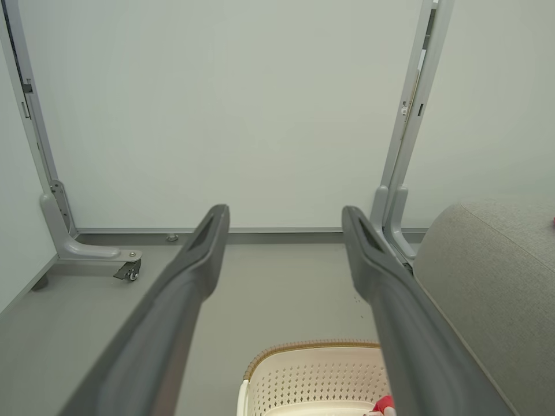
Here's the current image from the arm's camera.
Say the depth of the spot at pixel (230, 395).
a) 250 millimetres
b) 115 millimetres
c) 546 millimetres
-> c
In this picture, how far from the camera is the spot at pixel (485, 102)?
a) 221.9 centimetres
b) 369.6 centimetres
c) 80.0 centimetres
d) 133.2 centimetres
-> c
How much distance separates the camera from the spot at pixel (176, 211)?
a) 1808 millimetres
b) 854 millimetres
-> b
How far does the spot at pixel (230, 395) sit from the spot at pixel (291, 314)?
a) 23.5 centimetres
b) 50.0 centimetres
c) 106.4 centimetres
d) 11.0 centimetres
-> a
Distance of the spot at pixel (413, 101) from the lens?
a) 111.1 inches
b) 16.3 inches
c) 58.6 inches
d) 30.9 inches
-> d
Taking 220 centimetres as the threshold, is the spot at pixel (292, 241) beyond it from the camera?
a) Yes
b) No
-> b
